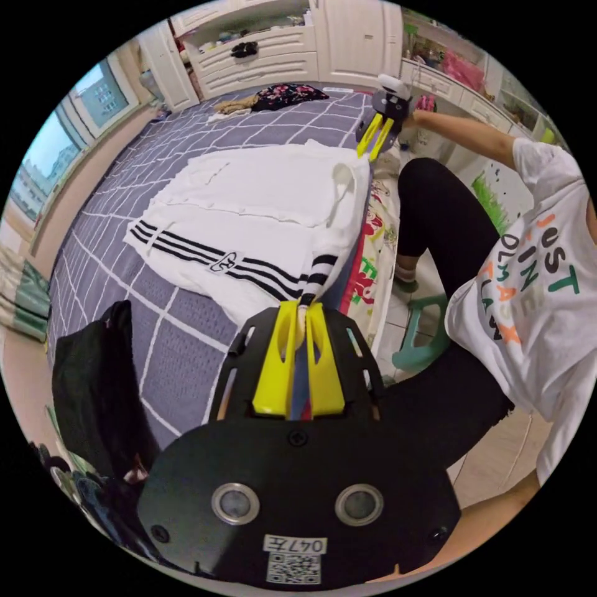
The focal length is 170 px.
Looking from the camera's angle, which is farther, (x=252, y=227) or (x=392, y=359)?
(x=392, y=359)

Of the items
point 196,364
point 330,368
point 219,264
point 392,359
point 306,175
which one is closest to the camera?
point 330,368

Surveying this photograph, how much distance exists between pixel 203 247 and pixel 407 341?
68.6cm

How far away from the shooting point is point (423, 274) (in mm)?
692

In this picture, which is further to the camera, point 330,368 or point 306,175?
point 306,175

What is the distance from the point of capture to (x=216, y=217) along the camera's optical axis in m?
0.28

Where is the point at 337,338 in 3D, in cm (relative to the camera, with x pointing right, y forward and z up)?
(2.0, 9.1, -1.9)

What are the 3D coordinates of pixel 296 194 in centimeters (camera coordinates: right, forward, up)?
(-0.8, 28.2, 19.5)

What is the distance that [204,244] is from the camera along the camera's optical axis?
10.48 inches

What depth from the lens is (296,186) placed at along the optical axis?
0.950 feet

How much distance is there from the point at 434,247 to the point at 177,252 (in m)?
0.51

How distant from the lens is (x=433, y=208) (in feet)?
0.81

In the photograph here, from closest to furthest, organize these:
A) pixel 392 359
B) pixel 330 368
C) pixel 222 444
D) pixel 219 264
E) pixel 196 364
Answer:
1. pixel 222 444
2. pixel 330 368
3. pixel 196 364
4. pixel 219 264
5. pixel 392 359

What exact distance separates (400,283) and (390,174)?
1.371 feet

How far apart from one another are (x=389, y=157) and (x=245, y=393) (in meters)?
0.57

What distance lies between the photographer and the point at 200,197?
0.31 meters

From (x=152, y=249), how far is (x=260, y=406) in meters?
0.38

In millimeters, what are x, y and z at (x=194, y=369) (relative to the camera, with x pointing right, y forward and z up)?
(-146, 205, -91)

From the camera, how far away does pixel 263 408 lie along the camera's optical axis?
60 mm

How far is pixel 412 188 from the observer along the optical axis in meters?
0.27

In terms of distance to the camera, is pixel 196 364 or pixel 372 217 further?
pixel 372 217

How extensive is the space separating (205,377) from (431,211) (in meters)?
0.47

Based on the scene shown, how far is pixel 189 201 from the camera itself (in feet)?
1.01
